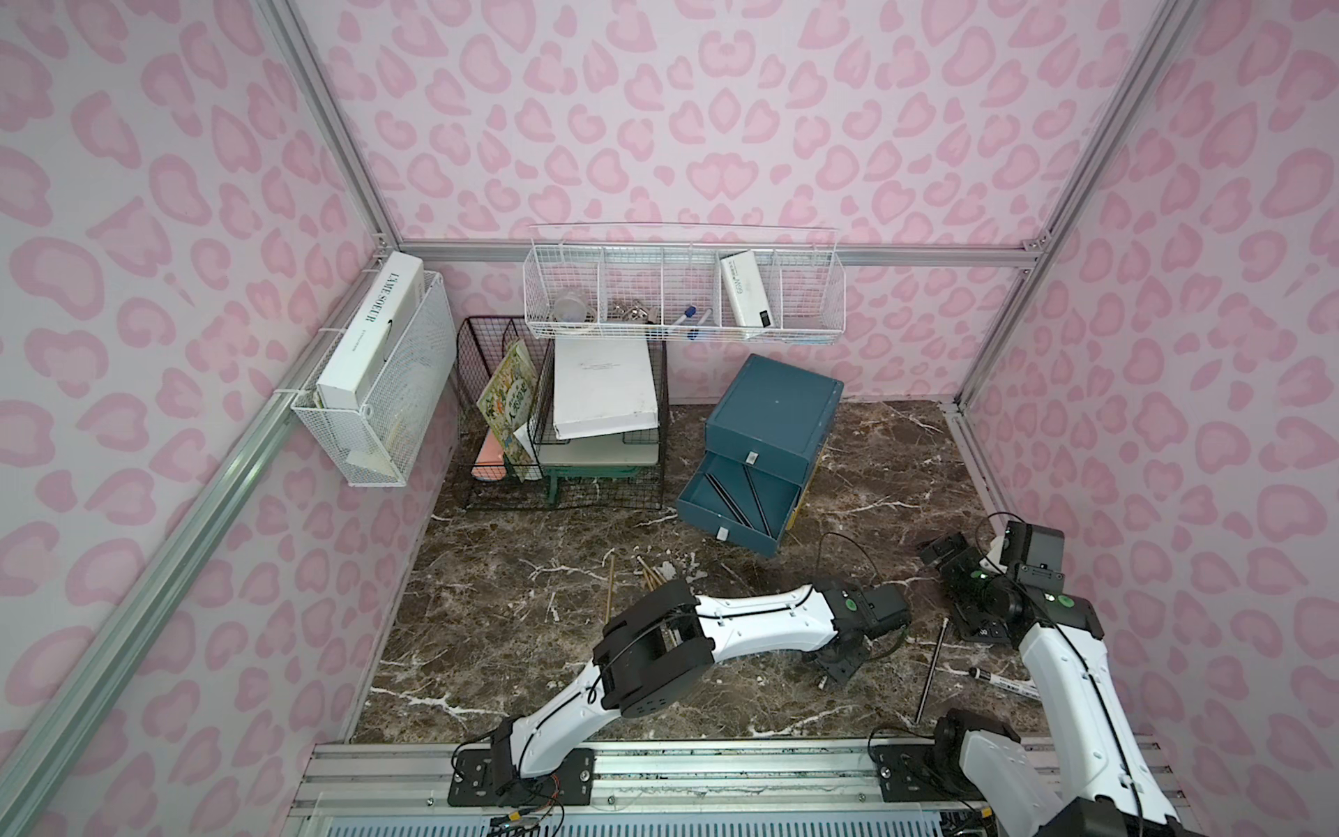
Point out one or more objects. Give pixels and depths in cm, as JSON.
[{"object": "teal middle drawer", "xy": [753, 506], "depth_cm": 94.7}, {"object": "black pencils in drawer", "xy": [731, 504], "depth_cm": 95.2}, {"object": "white book box", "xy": [346, 379], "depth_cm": 67.0}, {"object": "white paper stack", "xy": [604, 385], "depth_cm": 92.5}, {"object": "teal drawer cabinet", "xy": [773, 414], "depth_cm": 90.2}, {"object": "white small box", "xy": [743, 270], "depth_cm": 92.9}]
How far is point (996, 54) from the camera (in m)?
0.763
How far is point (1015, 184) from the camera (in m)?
0.893
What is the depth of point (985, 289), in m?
1.056
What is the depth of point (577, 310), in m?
0.979
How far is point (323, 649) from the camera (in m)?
0.811
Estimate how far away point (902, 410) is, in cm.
122.4
